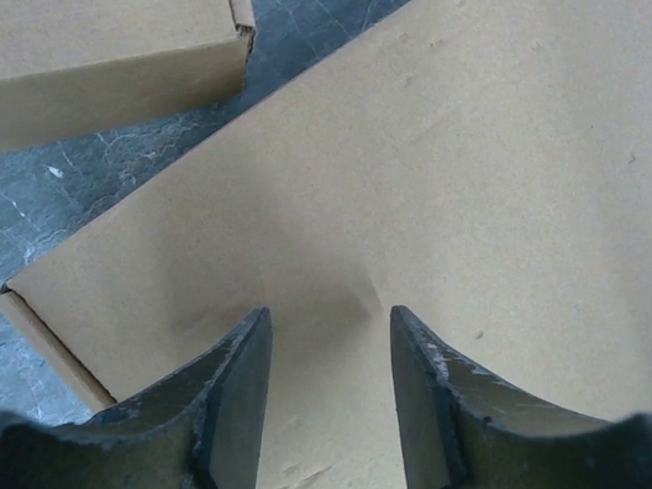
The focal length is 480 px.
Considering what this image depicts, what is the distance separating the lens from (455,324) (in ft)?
0.536

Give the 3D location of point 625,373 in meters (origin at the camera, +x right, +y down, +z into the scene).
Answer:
(0.113, 0.049, 0.178)

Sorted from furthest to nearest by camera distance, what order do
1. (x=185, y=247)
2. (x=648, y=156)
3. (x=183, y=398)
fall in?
1. (x=648, y=156)
2. (x=185, y=247)
3. (x=183, y=398)

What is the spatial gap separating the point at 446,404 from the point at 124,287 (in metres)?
0.100

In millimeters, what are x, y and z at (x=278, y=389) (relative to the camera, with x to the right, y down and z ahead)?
(-15, 46, 153)

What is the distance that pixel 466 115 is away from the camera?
157mm

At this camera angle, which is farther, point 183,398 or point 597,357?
point 597,357

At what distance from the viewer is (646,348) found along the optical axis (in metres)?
0.179

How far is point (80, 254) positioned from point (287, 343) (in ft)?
0.215

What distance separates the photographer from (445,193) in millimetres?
158

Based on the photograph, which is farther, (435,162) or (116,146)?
(116,146)

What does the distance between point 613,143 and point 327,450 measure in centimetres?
14.5

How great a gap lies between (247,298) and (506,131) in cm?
10.1

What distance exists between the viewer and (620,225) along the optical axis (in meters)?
0.171

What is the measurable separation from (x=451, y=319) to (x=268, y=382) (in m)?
0.064

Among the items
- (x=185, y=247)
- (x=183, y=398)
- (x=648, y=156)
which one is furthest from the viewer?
(x=648, y=156)

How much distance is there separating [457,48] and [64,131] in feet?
0.451

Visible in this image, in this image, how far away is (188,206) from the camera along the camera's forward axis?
0.141 m

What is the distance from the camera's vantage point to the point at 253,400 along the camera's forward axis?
12.2 centimetres

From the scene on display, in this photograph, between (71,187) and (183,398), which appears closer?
(183,398)

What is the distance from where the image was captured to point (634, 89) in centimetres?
16.7

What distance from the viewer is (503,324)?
167 millimetres

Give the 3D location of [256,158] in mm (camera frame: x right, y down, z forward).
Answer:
(-21, -26, 145)
